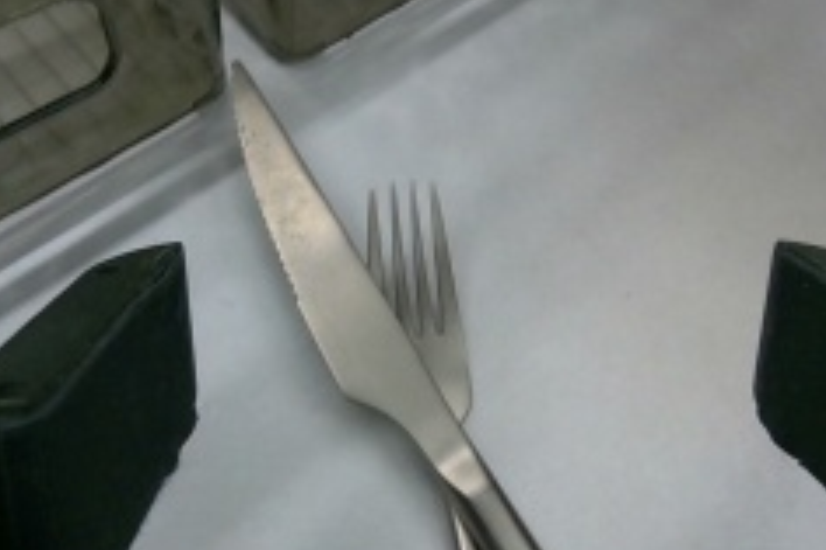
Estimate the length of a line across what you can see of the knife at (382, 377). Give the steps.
Actual size ~ 2.0 cm
Edges: (347, 399), (418, 355)
Apparent size = sqrt((418 - 347)**2 + (399 - 355)**2) = 84 px
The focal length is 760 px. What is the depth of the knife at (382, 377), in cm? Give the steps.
Distance from the camera = focal length * actual size / apparent size = 760 * 2.0 / 84 = 18.1 cm
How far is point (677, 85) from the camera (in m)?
0.255
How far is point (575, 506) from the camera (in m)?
0.184
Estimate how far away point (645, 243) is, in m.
0.223
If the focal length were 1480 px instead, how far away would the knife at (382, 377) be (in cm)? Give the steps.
Distance from the camera = focal length * actual size / apparent size = 1480 * 2.0 / 84 = 35.2 cm
